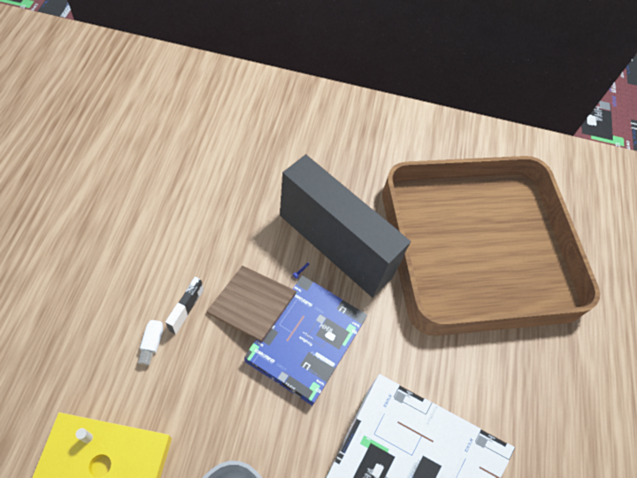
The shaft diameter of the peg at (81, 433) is 0.9 cm.
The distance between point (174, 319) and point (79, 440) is 14.5 cm.
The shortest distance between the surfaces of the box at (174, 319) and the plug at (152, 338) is 0.6 cm.
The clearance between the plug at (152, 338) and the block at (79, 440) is 6.6 cm.
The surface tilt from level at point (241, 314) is 15°.
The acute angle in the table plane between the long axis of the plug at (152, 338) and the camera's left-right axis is 82°.
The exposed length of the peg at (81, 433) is 2.3 cm.
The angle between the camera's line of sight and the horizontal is 60°.
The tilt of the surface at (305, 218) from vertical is 0°.
